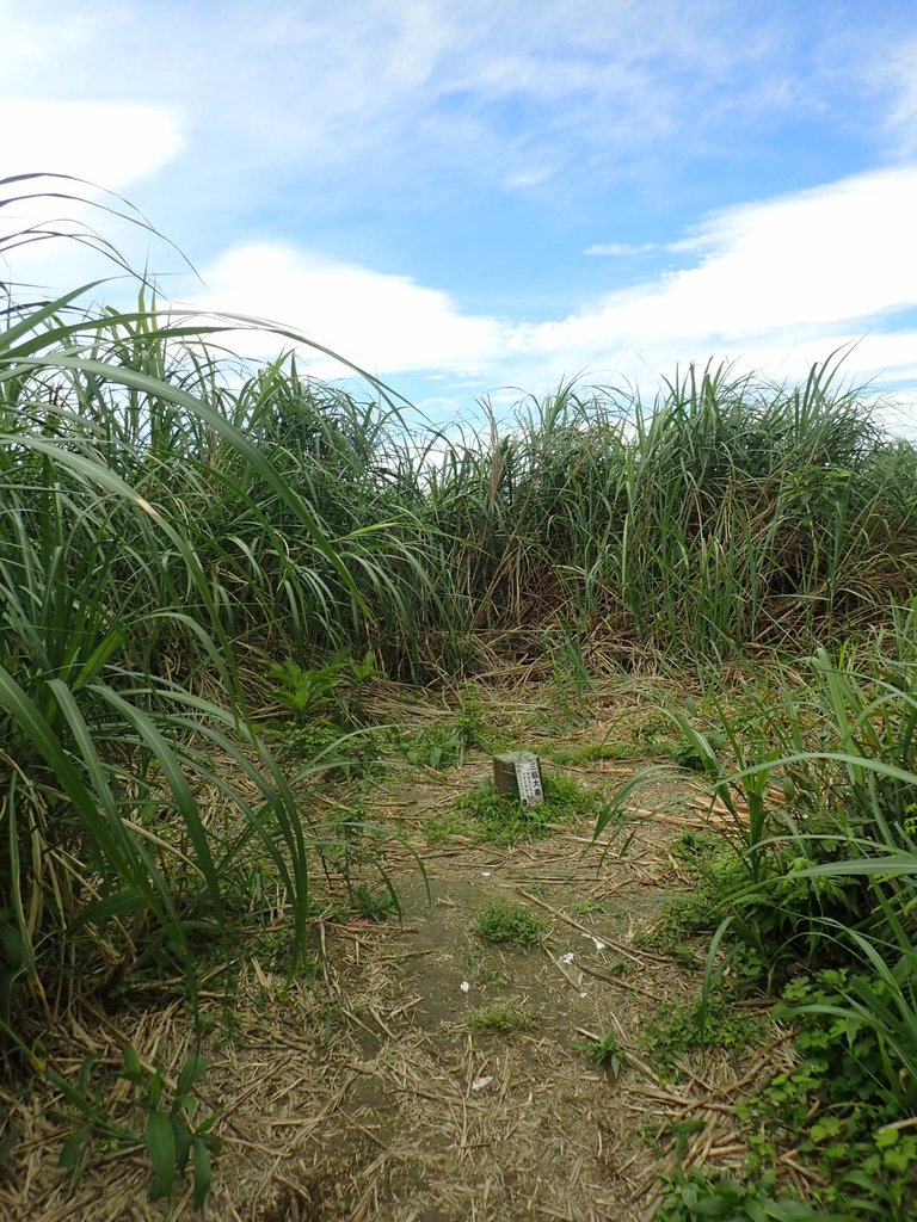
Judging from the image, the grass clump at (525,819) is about 0.48 m long.
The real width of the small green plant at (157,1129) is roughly 0.32 m.
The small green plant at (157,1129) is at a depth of 2.30 m.
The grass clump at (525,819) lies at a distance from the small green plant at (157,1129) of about 1.85 m.
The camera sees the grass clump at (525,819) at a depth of 3.90 m.
